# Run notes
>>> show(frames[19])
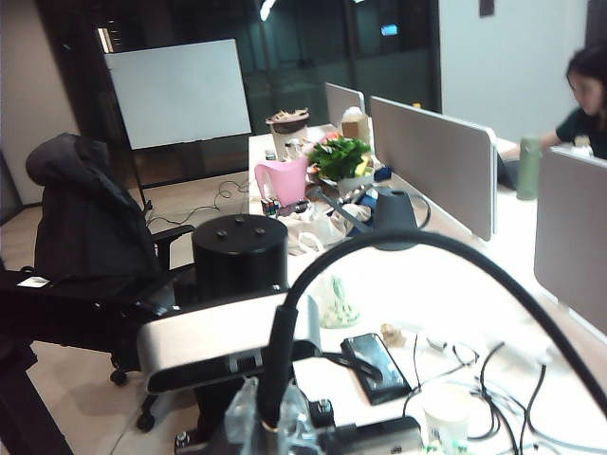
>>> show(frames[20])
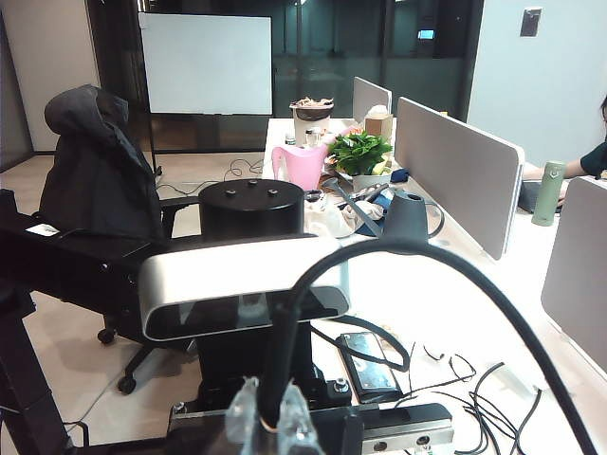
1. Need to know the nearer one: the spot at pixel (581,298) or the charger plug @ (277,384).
the charger plug @ (277,384)
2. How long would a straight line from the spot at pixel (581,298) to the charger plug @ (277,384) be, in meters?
0.96 m
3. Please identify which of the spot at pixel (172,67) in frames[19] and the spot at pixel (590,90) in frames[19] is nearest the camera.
the spot at pixel (590,90) in frames[19]
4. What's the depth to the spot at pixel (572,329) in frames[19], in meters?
0.89 m
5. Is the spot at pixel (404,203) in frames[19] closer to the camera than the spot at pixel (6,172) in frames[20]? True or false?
true
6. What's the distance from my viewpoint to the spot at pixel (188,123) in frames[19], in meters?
3.73 m
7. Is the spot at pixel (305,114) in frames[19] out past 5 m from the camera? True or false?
false
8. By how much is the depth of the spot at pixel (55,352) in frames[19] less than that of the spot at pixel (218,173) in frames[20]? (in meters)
1.75 m
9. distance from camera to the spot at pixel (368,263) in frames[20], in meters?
1.25 m
